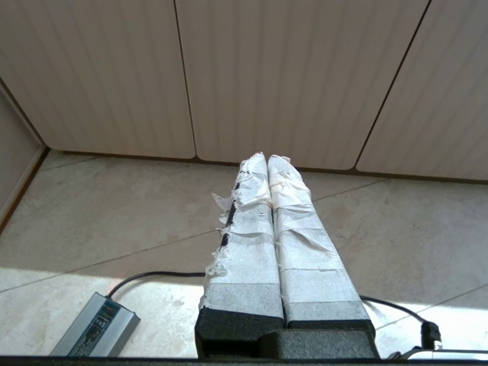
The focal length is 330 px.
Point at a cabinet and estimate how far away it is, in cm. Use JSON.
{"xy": [279, 76], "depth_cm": 67.2}
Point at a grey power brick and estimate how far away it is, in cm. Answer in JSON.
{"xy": [96, 327], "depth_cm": 64.8}
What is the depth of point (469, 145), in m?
0.790
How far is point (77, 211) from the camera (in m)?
0.864
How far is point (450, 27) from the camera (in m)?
0.561
